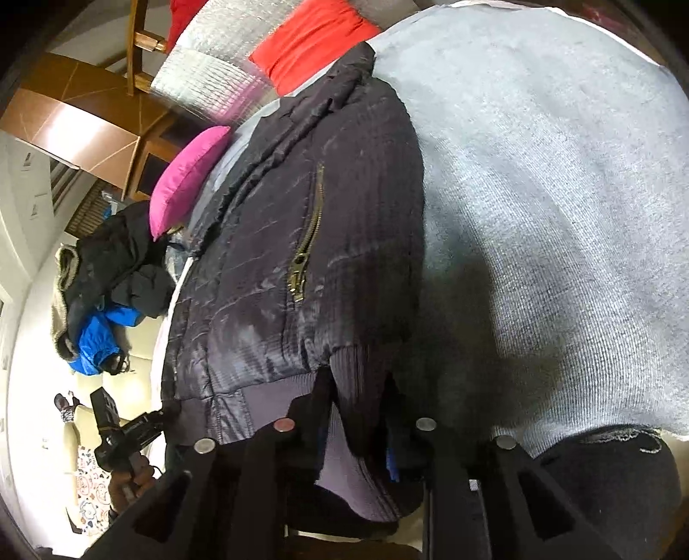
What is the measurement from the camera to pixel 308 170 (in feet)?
0.760

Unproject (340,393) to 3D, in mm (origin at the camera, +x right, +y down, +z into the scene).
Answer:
(-3, 37, 100)

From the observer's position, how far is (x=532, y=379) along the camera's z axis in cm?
9.0

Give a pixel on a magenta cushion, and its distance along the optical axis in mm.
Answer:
(185, 176), 592 mm

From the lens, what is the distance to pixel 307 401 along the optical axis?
0.094 meters

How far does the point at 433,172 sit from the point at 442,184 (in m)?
0.014

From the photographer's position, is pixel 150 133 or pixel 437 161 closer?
pixel 437 161

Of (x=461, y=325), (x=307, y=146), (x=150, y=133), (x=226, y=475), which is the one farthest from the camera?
(x=150, y=133)

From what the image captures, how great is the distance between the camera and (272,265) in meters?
0.206

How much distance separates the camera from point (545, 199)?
0.097 meters

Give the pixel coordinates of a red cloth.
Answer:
[310,38]

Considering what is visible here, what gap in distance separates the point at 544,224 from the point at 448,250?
0.179 feet

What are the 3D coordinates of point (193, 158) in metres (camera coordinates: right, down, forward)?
(-0.436, -0.399, 0.574)

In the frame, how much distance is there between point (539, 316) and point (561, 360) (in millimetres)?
22

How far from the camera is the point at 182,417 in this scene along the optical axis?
29.5cm

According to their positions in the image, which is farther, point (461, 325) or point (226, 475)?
point (461, 325)

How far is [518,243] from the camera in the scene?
4.14 inches

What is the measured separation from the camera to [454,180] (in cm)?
14.0

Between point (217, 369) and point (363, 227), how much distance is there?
0.187m
